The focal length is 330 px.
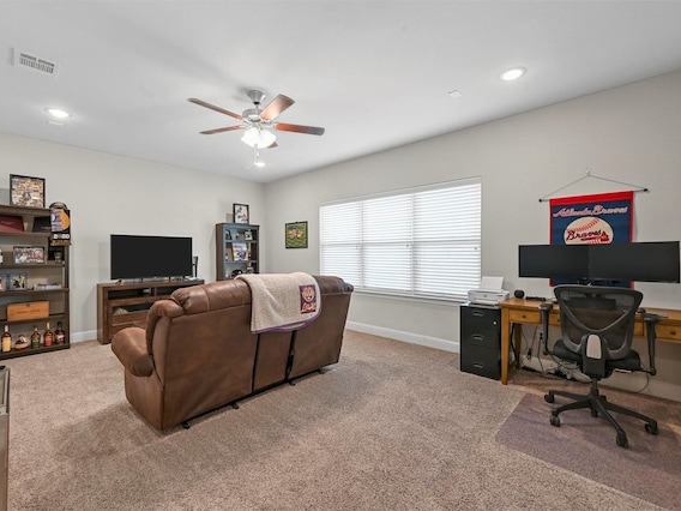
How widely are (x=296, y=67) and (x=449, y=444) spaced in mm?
2952

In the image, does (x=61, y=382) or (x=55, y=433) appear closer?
(x=55, y=433)

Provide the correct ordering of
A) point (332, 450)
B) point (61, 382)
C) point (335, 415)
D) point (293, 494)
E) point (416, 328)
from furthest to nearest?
point (416, 328)
point (61, 382)
point (335, 415)
point (332, 450)
point (293, 494)

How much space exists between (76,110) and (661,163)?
545 cm

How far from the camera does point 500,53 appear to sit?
2.43 metres

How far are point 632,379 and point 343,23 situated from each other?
3.71 meters

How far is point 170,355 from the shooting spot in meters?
2.03

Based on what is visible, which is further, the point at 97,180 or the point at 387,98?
the point at 97,180

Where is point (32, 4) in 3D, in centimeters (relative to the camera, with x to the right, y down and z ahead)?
(-184, -150, 192)

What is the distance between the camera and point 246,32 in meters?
2.19

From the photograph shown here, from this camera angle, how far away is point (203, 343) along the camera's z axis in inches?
84.8

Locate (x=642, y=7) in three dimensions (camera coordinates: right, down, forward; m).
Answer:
(1.84, -1.52, 2.01)

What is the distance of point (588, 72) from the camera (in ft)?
8.81

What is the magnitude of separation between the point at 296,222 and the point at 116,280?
2.95m

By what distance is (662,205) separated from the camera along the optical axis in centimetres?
274

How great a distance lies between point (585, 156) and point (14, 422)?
16.9ft

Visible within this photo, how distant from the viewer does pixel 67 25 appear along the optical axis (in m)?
2.10

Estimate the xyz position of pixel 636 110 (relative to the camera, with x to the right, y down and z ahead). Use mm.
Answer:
(2550, -1249, 2840)

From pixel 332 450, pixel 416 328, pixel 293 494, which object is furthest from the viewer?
pixel 416 328

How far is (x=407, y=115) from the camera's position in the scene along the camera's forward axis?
352 centimetres

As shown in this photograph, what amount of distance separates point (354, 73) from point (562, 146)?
2.17 m

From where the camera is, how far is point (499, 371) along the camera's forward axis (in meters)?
3.14

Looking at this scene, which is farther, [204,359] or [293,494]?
[204,359]
